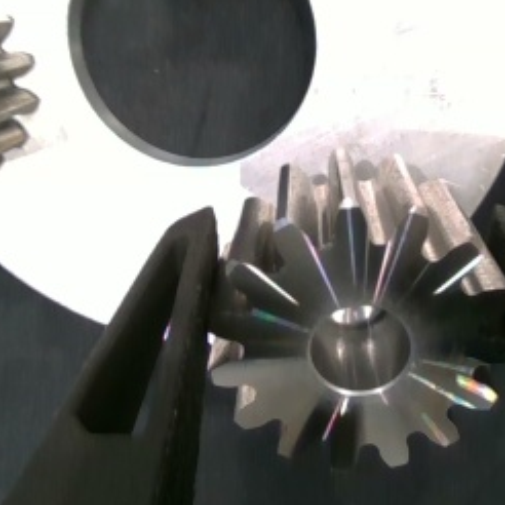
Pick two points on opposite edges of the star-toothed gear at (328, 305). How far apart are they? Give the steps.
Physical size ≈ 4.0 cm
Endpoints: (219, 292), (476, 324)
Apparent size = √((476 - 219)² + (324 - 292)²) = 259 px
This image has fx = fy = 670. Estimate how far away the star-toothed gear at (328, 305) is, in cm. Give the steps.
Depth = focal length · physical size / apparent size = 670 · 4.0 / 259 = 10.3 cm
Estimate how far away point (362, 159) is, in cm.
13.9
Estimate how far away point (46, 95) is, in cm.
13.8
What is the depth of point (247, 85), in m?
0.142
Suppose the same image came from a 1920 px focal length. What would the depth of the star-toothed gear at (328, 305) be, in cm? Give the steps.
Depth = focal length · physical size / apparent size = 1920 · 4.0 / 259 = 29.7 cm
